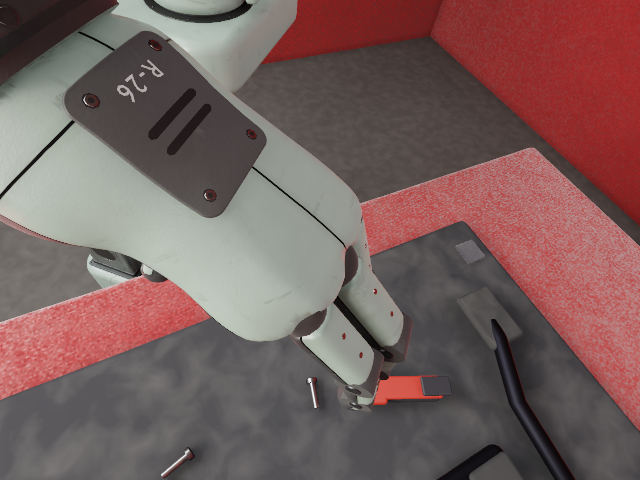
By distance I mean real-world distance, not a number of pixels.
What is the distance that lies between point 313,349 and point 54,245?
1505 millimetres

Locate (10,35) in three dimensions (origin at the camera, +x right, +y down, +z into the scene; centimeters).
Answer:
(-5.6, -3.7, 6.8)

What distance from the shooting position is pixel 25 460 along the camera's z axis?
1.254 feet

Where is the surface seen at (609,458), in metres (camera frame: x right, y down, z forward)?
(0.343, 0.259, 0.448)

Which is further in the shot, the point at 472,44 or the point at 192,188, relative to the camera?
the point at 472,44

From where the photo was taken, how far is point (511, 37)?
1952 millimetres

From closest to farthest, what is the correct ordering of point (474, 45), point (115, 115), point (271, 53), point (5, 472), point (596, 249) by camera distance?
1. point (115, 115)
2. point (5, 472)
3. point (596, 249)
4. point (271, 53)
5. point (474, 45)

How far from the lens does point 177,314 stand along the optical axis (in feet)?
1.66

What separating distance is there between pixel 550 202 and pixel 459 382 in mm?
427

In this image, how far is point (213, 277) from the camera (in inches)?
3.74

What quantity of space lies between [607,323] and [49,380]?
30.28 inches

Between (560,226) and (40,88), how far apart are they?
77.5 centimetres

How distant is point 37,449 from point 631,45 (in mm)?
2151

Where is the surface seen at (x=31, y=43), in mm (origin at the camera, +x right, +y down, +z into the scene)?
(-55, -37, 72)

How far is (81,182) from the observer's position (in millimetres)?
81

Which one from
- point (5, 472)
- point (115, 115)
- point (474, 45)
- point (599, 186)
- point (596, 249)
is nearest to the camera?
point (115, 115)

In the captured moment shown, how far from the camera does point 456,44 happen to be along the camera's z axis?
7.460ft

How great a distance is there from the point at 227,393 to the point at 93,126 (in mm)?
417

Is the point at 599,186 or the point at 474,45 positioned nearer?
the point at 599,186

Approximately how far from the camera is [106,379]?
0.43 metres

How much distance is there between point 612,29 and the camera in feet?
5.10

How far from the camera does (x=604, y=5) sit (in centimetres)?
155.3

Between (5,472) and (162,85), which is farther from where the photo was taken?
(5,472)
